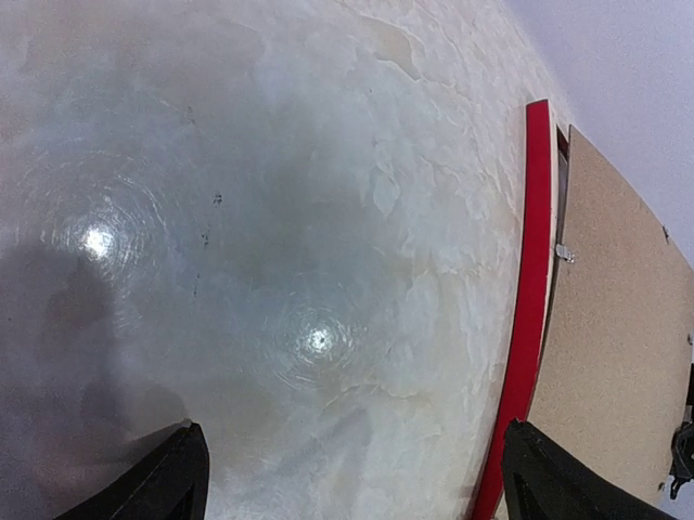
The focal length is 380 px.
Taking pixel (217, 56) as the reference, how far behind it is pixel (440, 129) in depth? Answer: 0.076 metres
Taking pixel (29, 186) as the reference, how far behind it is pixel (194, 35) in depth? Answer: 0.031 metres
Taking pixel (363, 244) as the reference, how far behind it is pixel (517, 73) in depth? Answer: 0.127 metres
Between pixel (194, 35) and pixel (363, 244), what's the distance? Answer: 0.096 metres
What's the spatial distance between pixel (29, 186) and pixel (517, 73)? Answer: 0.327 metres
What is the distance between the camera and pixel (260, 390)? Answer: 0.112 metres
